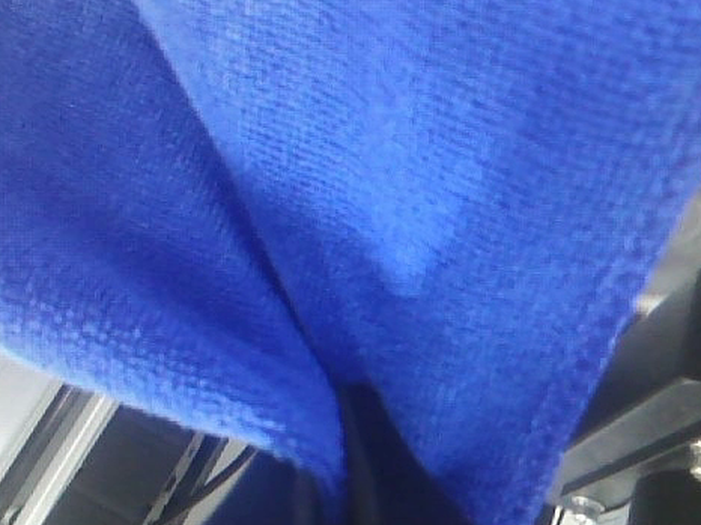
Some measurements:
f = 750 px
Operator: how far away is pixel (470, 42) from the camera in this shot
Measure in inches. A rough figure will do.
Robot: approx. 4in
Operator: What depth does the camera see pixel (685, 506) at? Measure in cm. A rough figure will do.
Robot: approx. 18cm
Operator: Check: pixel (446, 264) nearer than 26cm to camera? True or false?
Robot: true
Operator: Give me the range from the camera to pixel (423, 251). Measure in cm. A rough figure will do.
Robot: approx. 11cm
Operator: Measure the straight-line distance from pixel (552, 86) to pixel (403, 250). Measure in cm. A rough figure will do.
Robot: approx. 3cm
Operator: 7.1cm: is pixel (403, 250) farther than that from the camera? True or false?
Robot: true
